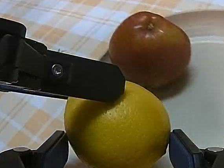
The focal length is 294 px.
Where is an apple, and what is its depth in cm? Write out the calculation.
Pixel: (150, 53)
Edges: (114, 31), (186, 71)
Apparent size = √((186 − 114)² + (71 − 31)²) = 82 px
Actual size ≈ 6.7 cm
Depth = focal length × actual size ÷ apparent size = 294 × 6.7 ÷ 82 = 24.0 cm
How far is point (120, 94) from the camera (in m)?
0.131
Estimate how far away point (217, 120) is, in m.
0.215
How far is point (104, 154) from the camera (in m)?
0.127
